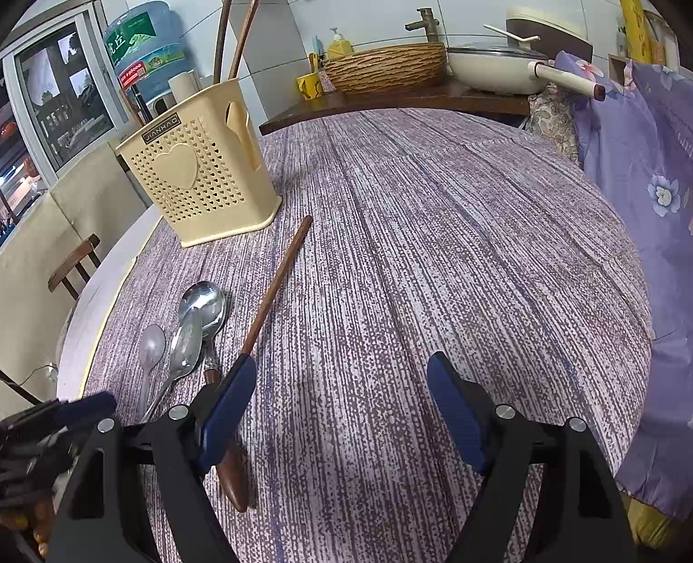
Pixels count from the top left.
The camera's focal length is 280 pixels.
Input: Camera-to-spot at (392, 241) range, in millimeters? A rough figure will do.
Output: 213
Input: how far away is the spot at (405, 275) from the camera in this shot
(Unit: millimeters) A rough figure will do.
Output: 187
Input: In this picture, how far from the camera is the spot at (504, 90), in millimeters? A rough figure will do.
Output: 469
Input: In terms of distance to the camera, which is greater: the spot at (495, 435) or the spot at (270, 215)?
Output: spot at (270, 215)
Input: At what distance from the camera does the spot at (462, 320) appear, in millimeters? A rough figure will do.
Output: 151
